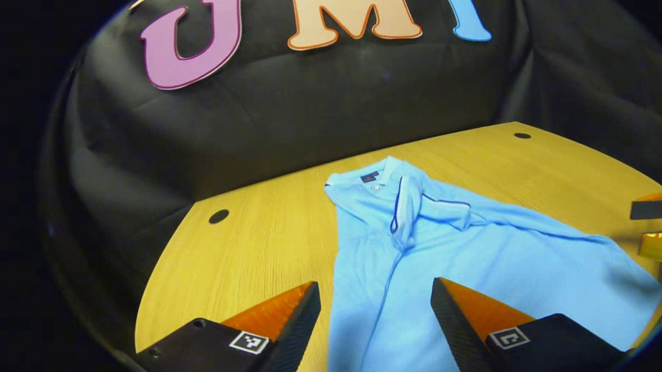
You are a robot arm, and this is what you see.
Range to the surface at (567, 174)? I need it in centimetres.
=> Looking through the camera, the surface at (567, 174) is about 25.9 centimetres away.
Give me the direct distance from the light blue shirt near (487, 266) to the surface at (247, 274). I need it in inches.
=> The distance of the light blue shirt near (487, 266) from the surface at (247, 274) is about 12.2 inches.
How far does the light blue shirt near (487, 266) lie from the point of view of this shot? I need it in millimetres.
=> Measured from the camera, the light blue shirt near (487, 266) is 190 millimetres away.
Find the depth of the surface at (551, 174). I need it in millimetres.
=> Along the camera's viewing axis, the surface at (551, 174) is 282 millimetres out.
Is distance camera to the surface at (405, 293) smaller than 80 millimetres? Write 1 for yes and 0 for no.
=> 0
